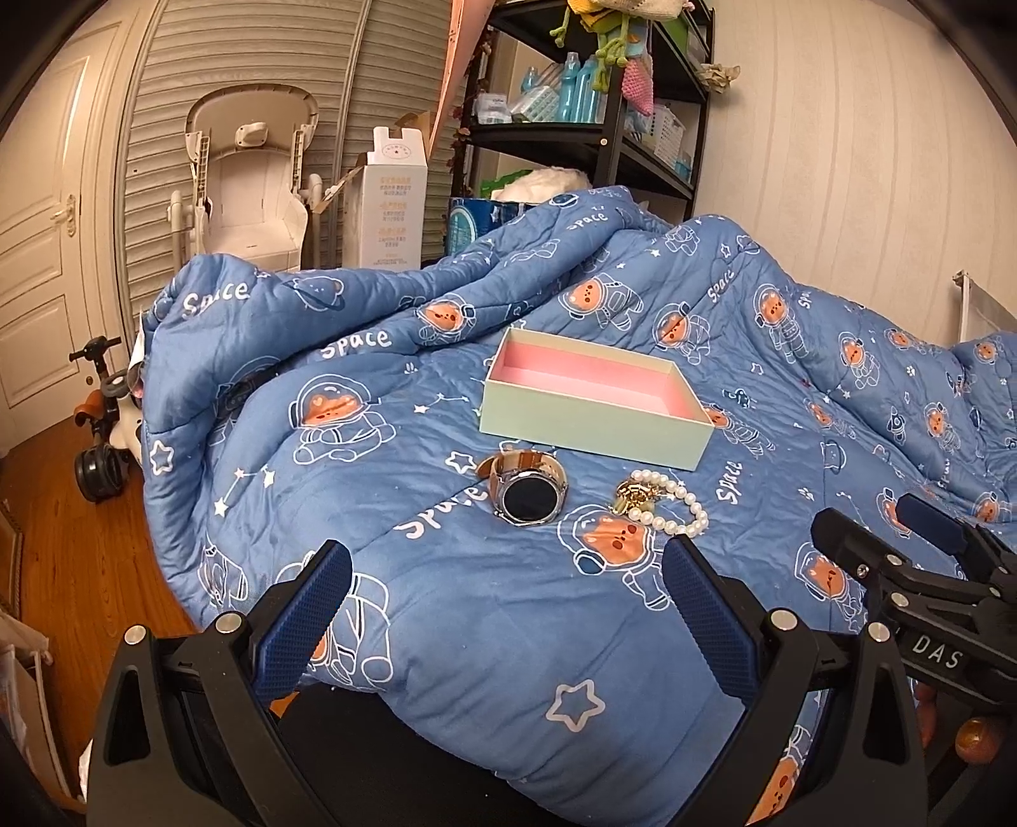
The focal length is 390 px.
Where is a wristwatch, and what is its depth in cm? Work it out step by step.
Position in the image: (527, 483)
Endpoints: (489, 490), (567, 484)
Size in the image = √((567 − 489)² + (490 − 484)²) = 78 px
Actual size ≈ 5.0 cm
Depth = focal length × actual size / size in the image = 390 × 5.0 / 78 = 25.0 cm
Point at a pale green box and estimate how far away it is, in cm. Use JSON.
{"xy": [538, 375], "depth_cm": 44.7}
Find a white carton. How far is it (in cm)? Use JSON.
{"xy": [386, 191], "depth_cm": 55.9}
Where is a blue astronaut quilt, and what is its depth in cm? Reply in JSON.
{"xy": [312, 409], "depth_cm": 29.2}
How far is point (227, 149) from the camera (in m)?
0.74
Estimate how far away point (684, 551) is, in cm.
9.6
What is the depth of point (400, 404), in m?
0.33
